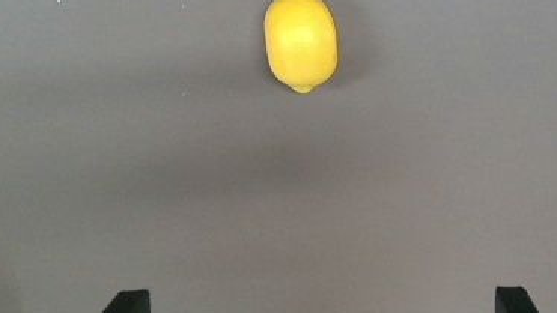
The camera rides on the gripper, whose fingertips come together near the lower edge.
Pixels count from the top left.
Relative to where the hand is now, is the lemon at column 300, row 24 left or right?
left
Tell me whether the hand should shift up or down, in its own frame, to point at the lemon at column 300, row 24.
up
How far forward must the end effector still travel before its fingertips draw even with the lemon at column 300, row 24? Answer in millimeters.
327
